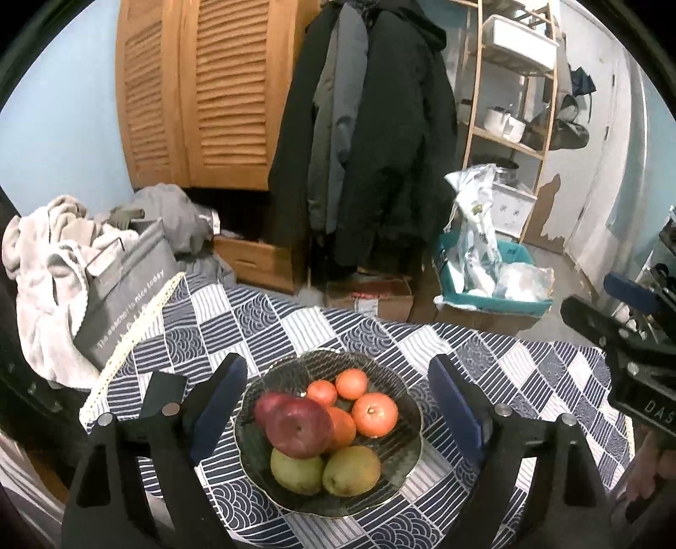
How far into the scene is the spot at (219, 289), counting from the camera? Use a full sentence. The photo places the spot at (219, 289) at a depth of 49 cm.
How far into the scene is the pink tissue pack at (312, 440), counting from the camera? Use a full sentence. I don't see any pink tissue pack in this image.
What distance separates the red apple at (302, 427) from the spot at (189, 119)? Reply in plain English. Straight-line distance, the red apple at (302, 427) to the spot at (189, 119): 87 cm.
